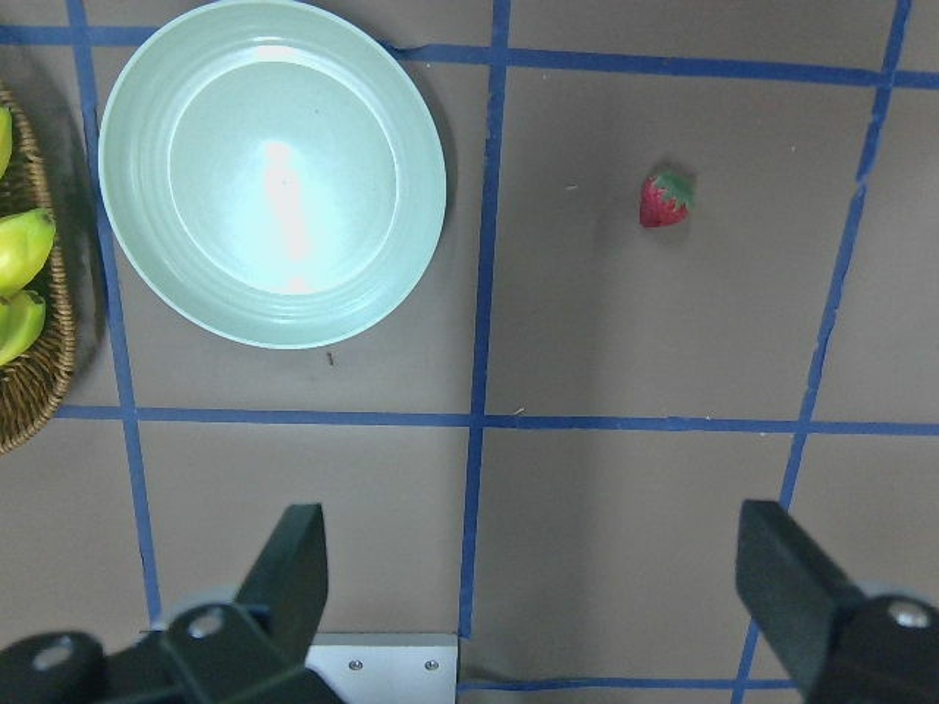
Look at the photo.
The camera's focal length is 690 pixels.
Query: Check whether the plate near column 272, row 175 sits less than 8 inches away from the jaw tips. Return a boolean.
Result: False
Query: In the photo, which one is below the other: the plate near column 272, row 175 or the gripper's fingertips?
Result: The gripper's fingertips
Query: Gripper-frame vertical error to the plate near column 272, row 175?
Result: 3.5 inches up
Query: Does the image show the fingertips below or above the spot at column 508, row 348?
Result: Below
